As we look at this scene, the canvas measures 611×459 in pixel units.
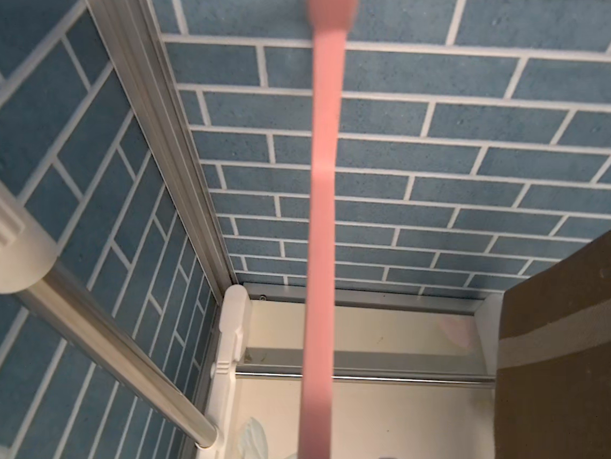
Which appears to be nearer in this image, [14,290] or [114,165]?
[14,290]

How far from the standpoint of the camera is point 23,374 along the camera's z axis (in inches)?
8.57

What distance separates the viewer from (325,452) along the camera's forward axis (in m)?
0.067

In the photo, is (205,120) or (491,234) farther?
(491,234)

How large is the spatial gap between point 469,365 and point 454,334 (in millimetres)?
46

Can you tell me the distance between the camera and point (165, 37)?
0.324m

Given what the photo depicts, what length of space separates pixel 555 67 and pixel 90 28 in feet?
1.188

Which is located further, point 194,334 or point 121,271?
point 194,334

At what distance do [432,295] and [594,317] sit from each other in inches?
12.32

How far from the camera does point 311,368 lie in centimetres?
7.4

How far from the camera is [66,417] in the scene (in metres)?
0.252

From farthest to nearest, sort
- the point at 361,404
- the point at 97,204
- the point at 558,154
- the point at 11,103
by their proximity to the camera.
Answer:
the point at 361,404
the point at 558,154
the point at 97,204
the point at 11,103

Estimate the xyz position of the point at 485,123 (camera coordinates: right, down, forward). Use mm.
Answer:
(171, -92, 345)

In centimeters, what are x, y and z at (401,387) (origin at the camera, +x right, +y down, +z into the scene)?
(12.7, 19.6, 45.6)

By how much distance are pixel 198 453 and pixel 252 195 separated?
0.285 metres

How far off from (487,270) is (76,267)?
0.492 metres

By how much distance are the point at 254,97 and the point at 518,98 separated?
0.787ft

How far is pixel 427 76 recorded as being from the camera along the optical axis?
320mm

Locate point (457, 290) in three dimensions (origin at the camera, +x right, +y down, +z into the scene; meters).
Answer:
(0.240, 0.092, 0.552)

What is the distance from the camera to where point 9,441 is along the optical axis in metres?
0.207

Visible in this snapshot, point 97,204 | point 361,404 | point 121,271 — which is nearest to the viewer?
point 97,204

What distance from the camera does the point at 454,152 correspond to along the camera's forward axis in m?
0.372

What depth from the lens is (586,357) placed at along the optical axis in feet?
0.799
